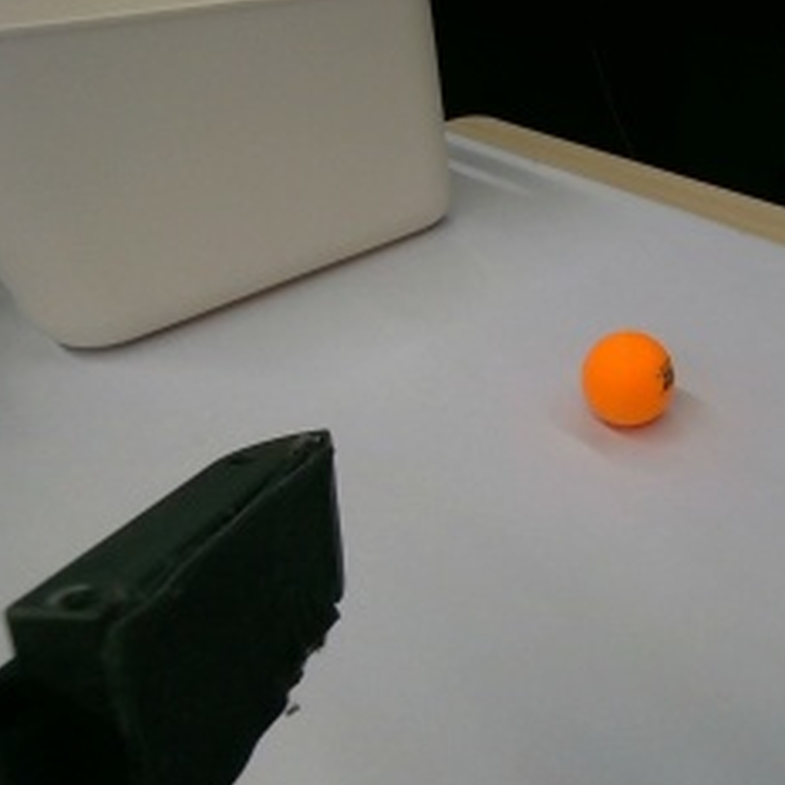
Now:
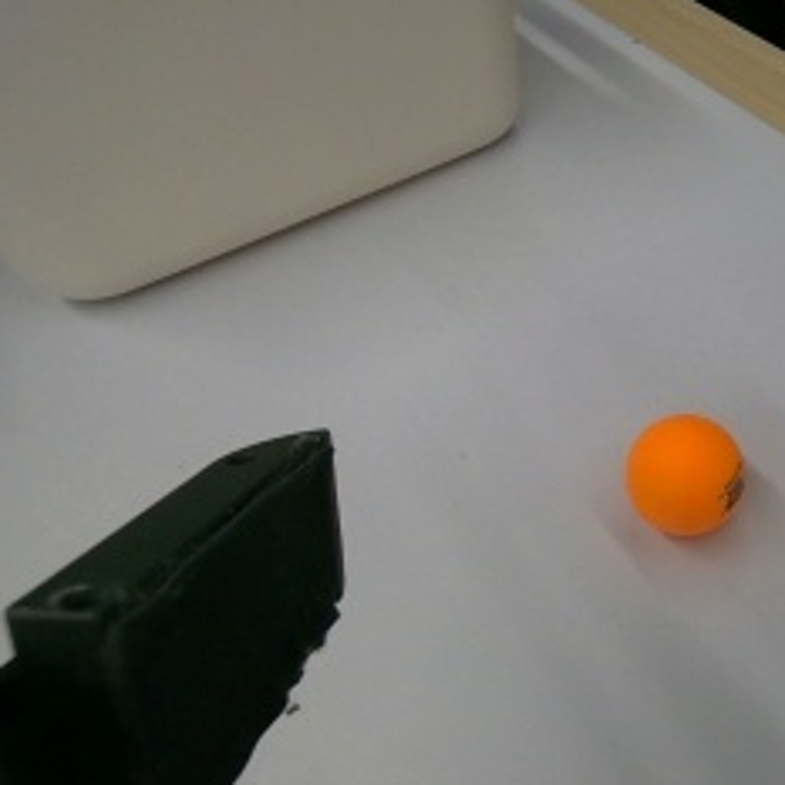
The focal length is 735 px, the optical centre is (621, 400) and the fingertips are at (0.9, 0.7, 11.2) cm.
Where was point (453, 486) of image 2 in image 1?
[436, 431]
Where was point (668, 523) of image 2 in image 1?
[617, 413]
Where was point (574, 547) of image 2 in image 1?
[544, 449]
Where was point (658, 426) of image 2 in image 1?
[603, 340]
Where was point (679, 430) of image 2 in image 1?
[619, 339]
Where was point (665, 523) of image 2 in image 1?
[614, 414]
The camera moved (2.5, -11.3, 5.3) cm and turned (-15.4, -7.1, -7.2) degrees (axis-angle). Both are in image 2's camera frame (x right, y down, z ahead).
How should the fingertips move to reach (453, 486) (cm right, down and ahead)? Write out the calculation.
Match in image 1: (436, 431)
Lens distortion: small
With the camera's turn undone = (436, 431) rotated by (15.4, 7.1, 7.2) degrees = (537, 214)
Disparity in y = 214 − 486 = -272 px
Pixels from centre = 214 − 400 = -186 px
Depth = (focal length × move down − pixels from centre × move ahead) / disparity = (735 × (-11.3) − (-186) × 5.3) / (-272) = (-8305.5 − (-985.8)) / (-272) = -7319.7 / (-272) = 26.9 cm
Right of the camera = (x − centre x) × depth / focal length = (453 − 621) × 26.9 / 735 = -6.1 cm
Down from the camera = (y − centre y) × depth / focal length = (486 − 400) × 26.9 / 735 = 3.1 cm
Offset = (right, down, depth) − fingertips = (-6.1, 3.1, 26.9) − (0.9, 0.7, 11.2) = (-7.0, 2.4, 15.7) cm
If I closed now, would that point be between the fingertips? no
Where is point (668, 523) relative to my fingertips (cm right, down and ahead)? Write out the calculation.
Match in image 1: (617, 413)
Lens distortion: small
With the camera's turn undone = (617, 413) rotated by (15.4, 7.1, 7.2) degrees = (721, 216)
Disparity in y = 216 − 523 = -307 px
Pixels from centre = 216 − 400 = -184 px
Depth = (focal length × move down − pixels from centre × move ahead) / disparity = (735 × (-11.3) − (-184) × 5.3) / (-307) = (-8305.5 − (-975.2)) / (-307) = -7330.3 / (-307) = 23.9 cm
Right of the camera = (x − centre x) × depth / focal length = (668 − 621) × 23.9 / 735 = 1.5 cm
Down from the camera = (y − centre y) × depth / focal length = (523 − 400) × 23.9 / 735 = 4.0 cm
Offset = (right, down, depth) − fingertips = (1.5, 4.0, 23.9) − (0.9, 0.7, 11.2) = (0.6, 3.3, 12.7) cm
If I closed now, would that point be between the fingertips? no
